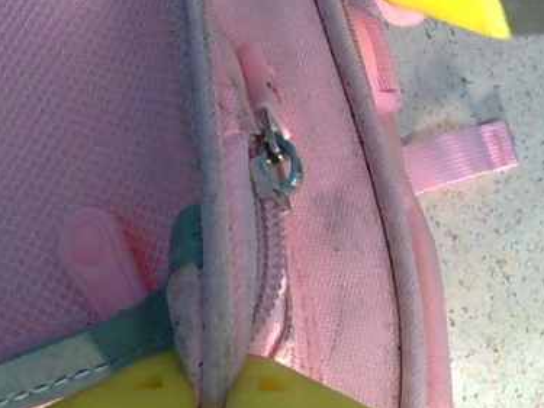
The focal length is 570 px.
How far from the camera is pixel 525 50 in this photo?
1.111 feet

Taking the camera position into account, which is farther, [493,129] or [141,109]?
[493,129]

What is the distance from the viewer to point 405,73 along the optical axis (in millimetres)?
308

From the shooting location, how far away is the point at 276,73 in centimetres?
13.1

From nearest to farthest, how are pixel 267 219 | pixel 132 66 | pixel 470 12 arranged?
pixel 267 219 < pixel 132 66 < pixel 470 12

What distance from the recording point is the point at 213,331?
3.04 inches

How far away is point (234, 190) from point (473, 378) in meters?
0.25

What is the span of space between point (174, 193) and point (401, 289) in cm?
5.6

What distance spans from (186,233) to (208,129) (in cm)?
1.6

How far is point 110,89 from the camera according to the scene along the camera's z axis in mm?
114

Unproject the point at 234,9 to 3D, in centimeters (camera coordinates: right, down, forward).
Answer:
(-0.9, -4.7, 13.4)

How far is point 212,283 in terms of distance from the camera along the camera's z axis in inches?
3.08

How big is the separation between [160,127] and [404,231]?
0.195ft

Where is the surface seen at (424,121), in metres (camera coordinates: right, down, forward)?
(0.079, -0.044, 0.308)

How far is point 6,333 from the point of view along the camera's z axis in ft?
0.36

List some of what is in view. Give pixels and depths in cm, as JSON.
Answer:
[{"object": "zip slider", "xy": [279, 164], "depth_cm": 9.8}]

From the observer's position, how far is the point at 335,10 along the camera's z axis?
141 millimetres

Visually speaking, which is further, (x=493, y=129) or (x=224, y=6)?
(x=493, y=129)
